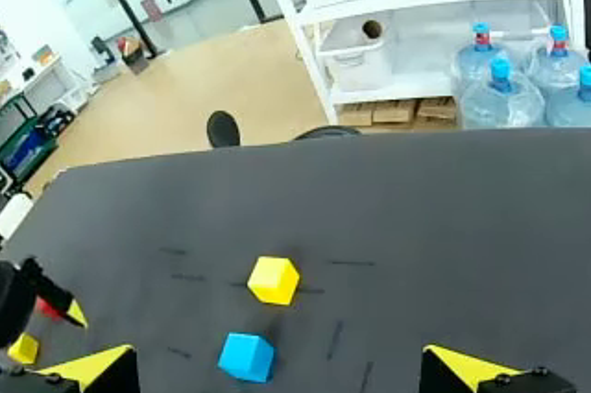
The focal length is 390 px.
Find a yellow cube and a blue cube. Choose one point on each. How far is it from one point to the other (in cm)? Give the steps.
Yellow cube: pixel (274, 279), depth ≈ 32.7 cm
Blue cube: pixel (246, 358), depth ≈ 28.2 cm
Difference across the image ≈ 5.8 cm
Depth difference = 32.7 − 28.2 = 4.5 cm
Distance = √(difference across the image² + depth difference²) = √(5.8² + 4.5²) = 7.3 cm
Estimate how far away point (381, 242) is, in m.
0.347
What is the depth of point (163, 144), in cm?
246.2
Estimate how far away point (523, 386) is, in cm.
6.8
